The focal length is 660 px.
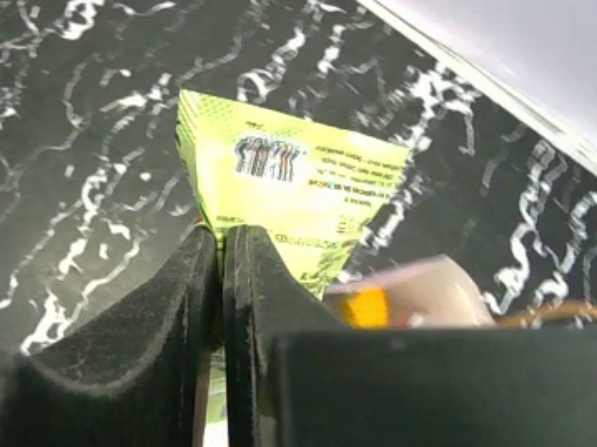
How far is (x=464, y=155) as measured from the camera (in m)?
0.603

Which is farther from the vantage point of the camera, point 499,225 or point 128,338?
point 499,225

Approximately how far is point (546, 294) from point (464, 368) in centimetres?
60.4

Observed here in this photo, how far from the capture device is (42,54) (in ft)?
1.682

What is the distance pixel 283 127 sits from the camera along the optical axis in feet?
0.470

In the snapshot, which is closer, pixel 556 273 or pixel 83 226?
pixel 83 226

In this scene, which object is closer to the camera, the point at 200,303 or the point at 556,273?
the point at 200,303

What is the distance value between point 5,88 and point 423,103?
0.362 m

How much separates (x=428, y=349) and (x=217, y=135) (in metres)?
0.105

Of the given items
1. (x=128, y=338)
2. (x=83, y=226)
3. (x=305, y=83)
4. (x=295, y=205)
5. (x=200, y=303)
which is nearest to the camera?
(x=128, y=338)

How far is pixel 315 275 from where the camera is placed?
0.531ft

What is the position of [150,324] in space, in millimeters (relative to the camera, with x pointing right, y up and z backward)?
(-19, -13, -86)

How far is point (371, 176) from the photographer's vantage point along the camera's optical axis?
16.0 cm

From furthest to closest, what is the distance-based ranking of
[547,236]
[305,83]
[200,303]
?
[547,236], [305,83], [200,303]

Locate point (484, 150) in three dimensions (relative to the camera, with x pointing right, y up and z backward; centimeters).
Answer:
(17.1, 6.8, -61.0)

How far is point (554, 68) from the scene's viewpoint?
59.4 cm

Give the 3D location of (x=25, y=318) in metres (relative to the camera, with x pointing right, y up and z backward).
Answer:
(-0.199, -0.069, -0.474)

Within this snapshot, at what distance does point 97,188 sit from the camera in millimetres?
506

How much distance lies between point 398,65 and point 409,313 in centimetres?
27.8

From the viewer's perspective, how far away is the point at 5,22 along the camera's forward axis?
1.671 ft

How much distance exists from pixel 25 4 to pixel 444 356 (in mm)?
568

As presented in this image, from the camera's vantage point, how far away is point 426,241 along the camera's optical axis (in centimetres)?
57.5

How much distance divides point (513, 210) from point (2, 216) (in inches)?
17.14
